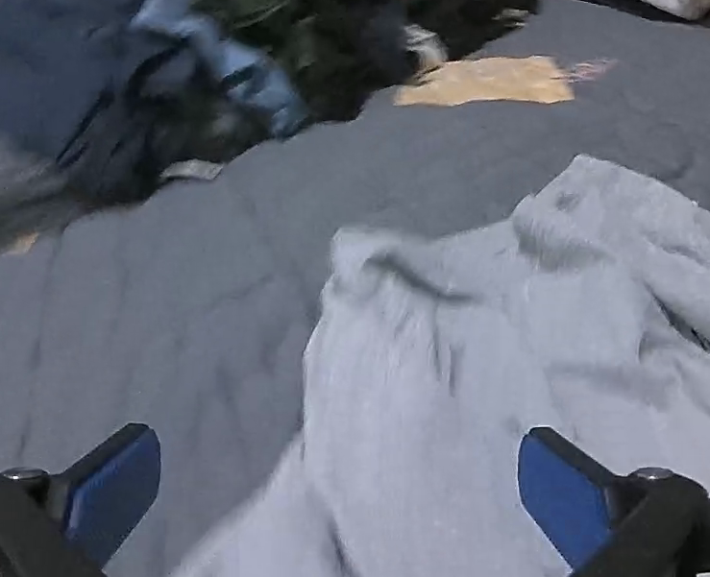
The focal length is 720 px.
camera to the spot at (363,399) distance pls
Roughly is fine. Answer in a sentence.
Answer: The spot at (363,399) sits about 325 millimeters away.
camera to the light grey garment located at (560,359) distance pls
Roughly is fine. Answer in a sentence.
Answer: The light grey garment located at (560,359) sits about 353 millimeters away.
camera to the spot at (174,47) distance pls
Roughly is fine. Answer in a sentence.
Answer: The spot at (174,47) sits about 639 millimeters away.
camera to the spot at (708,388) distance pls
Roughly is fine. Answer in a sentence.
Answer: The spot at (708,388) sits about 306 millimeters away.
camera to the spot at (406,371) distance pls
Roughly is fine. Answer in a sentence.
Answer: The spot at (406,371) sits about 345 millimeters away.
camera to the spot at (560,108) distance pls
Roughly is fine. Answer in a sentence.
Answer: The spot at (560,108) sits about 674 millimeters away.
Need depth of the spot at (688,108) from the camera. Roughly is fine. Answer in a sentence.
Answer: That's 619 millimeters.
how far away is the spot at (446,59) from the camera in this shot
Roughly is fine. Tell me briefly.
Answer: About 865 millimeters from the camera.
